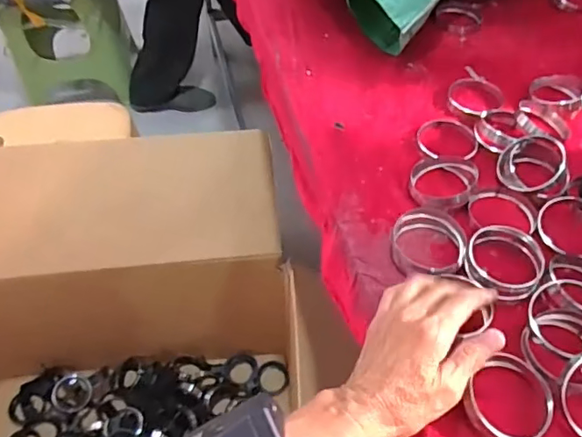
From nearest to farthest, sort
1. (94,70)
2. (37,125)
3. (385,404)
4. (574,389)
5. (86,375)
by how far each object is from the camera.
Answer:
(385,404) → (574,389) → (37,125) → (86,375) → (94,70)

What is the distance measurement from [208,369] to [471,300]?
34.63 inches

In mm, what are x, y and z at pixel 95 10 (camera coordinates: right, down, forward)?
(-573, -609, 1594)

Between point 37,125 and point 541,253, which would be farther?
point 37,125

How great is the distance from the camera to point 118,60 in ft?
5.655

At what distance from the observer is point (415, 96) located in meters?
0.686

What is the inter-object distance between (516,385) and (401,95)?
0.395m

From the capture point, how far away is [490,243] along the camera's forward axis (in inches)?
21.17

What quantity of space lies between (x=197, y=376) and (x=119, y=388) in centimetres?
17.6

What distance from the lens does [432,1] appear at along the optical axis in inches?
26.78

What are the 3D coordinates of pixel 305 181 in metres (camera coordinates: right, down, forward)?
(0.019, -0.048, 0.679)

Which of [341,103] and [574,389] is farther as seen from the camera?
[341,103]

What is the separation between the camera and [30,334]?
3.689 feet

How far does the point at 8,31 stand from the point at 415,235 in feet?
4.982

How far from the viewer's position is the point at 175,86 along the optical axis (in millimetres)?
1698

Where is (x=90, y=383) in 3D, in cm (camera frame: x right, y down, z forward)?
(-41.7, 34.3, 113.4)

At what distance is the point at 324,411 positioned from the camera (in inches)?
15.25

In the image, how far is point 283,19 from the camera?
810 millimetres

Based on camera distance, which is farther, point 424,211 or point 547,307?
point 424,211

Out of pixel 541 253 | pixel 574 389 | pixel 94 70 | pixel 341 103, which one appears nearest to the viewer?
pixel 574 389

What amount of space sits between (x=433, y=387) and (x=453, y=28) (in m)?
0.586

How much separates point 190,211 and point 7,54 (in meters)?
1.081

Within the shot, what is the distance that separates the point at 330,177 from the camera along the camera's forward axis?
591 mm
